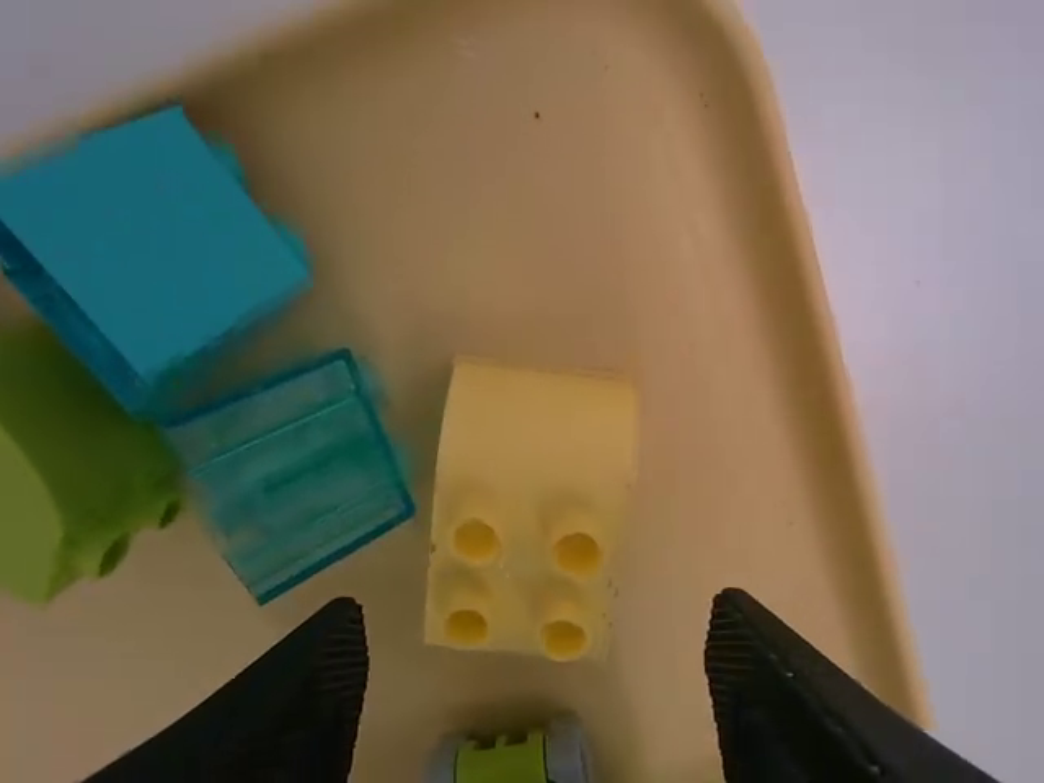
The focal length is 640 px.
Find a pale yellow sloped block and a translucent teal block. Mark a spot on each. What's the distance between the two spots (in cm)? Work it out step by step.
Pale yellow sloped block: pixel (535, 442), depth ≈ 10.4 cm
Translucent teal block: pixel (294, 475), depth ≈ 10.6 cm
Gap across the image ≈ 4.1 cm
Depth gap = 10.6 - 10.4 = 0.2 cm
Straight-line distance = √(gap across the image² + depth gap²) = √(4.1² + 0.2²) = 4.1 cm
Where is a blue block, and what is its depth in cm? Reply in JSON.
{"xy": [155, 245], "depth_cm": 8.9}
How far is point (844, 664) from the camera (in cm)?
13.4
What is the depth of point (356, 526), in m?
0.109
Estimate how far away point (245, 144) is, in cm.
10.8
